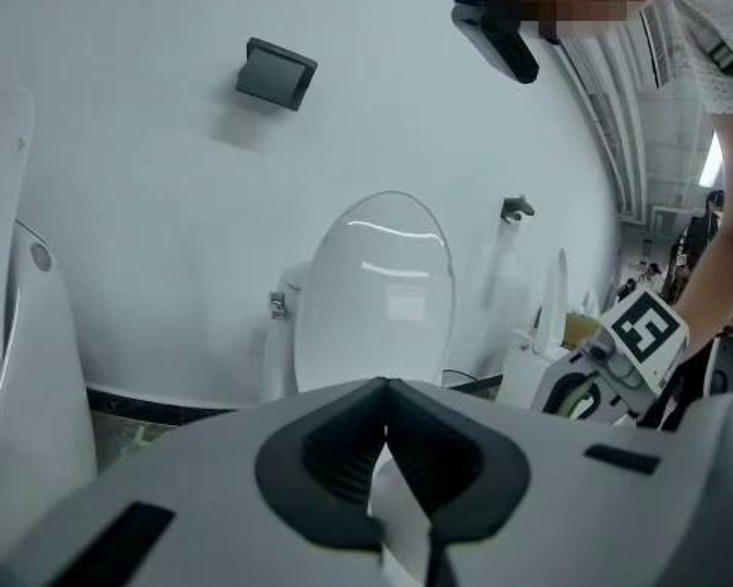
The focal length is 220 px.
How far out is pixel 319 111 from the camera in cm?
49.6

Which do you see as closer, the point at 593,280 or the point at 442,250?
the point at 442,250

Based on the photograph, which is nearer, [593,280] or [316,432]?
[316,432]

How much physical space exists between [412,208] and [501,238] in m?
0.799

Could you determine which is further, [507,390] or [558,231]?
[558,231]

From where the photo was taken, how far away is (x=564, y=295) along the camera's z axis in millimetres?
1057

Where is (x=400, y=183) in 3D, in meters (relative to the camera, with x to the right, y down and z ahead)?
(0.105, -0.351, 0.662)

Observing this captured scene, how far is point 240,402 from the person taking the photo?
662 millimetres

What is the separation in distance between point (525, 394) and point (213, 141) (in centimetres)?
151.8

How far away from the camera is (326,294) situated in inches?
14.36

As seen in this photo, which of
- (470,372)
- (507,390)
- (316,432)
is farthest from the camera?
(470,372)

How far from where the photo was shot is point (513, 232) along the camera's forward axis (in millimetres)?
1014

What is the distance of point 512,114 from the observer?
77.9 centimetres

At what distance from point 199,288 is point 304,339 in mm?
384

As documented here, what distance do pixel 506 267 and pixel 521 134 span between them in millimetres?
720

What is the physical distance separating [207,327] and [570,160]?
2.362 m

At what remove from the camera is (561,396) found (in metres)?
0.193

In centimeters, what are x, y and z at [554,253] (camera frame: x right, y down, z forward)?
(136.9, -26.5, 132.4)

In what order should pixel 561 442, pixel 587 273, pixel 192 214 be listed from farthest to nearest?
pixel 587 273 → pixel 192 214 → pixel 561 442

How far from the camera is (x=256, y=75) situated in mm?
339

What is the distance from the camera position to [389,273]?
42.2 centimetres

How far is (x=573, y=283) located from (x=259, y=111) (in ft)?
8.861

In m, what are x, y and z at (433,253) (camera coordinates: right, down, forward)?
(0.144, -0.085, 0.468)
